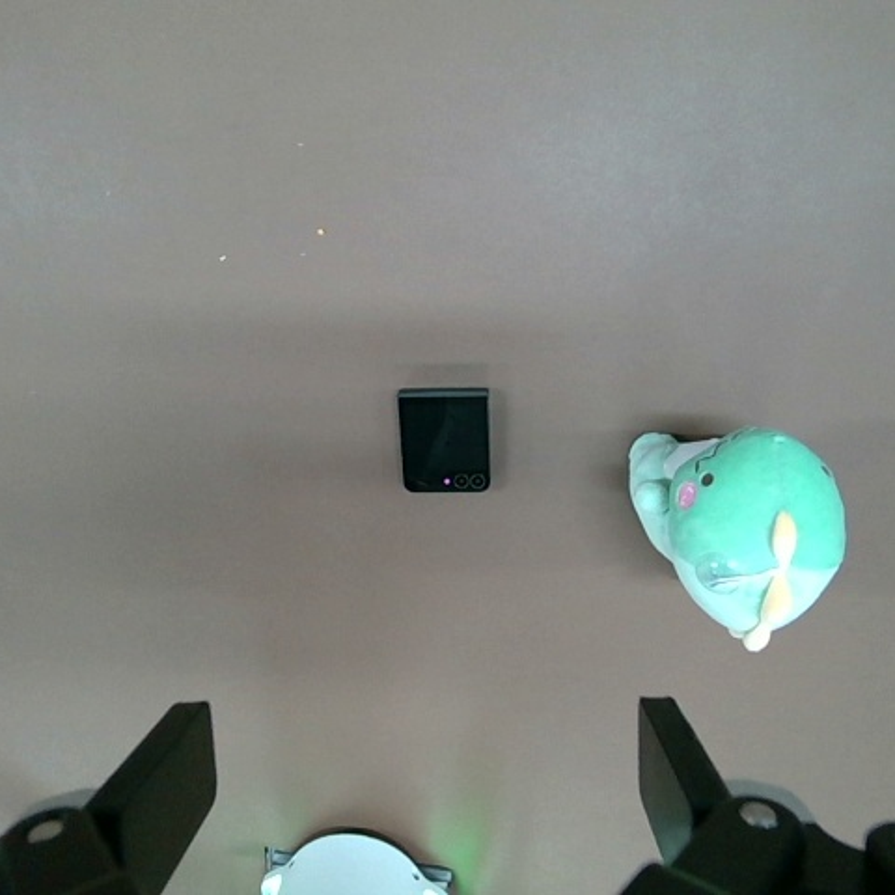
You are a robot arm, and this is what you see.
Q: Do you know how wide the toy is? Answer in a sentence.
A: I'd put it at 101 mm.
